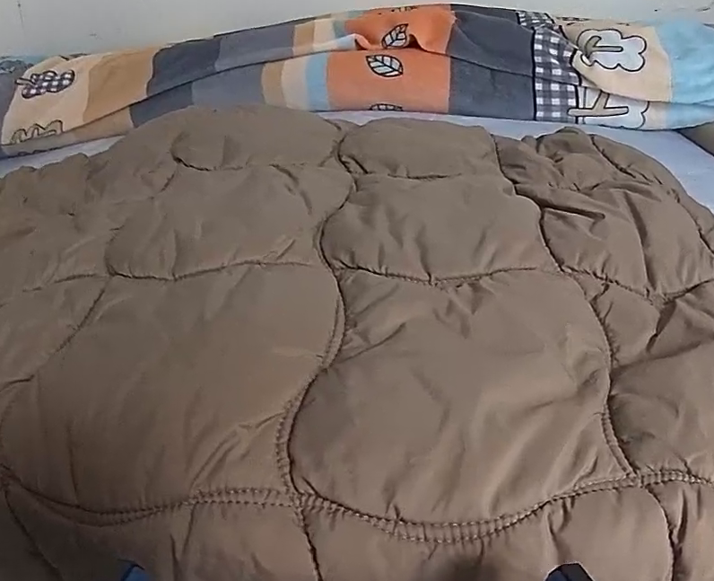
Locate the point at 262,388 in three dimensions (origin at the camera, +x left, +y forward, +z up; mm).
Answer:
(27, 155, -27)

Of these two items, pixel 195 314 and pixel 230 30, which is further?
pixel 230 30

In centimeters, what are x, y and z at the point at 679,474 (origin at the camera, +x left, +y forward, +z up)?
(-9.2, 13.1, -4.7)

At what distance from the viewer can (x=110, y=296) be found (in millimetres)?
193

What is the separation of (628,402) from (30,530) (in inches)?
7.42

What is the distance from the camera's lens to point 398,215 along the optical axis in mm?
224

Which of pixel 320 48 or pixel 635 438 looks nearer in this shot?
pixel 635 438

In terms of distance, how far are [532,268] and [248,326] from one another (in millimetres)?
106

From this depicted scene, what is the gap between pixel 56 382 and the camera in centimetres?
15.7

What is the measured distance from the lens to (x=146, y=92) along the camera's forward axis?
2.587ft

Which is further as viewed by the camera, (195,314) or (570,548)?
(195,314)

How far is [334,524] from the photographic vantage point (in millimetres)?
129

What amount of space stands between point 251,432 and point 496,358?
0.246ft

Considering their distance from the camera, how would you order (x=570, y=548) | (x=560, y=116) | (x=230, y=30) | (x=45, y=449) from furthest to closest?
(x=230, y=30), (x=560, y=116), (x=45, y=449), (x=570, y=548)

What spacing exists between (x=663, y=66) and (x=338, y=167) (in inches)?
23.75

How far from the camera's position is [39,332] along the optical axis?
0.18m

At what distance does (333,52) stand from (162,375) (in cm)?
71.5

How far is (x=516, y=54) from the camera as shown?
71.2 centimetres

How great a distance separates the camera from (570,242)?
216 millimetres

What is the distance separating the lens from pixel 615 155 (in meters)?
0.30

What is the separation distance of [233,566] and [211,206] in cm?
15.6

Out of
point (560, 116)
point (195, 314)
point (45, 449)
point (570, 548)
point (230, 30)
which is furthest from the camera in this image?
point (230, 30)

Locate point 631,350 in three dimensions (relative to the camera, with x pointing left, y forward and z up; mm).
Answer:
(-93, 171, -16)
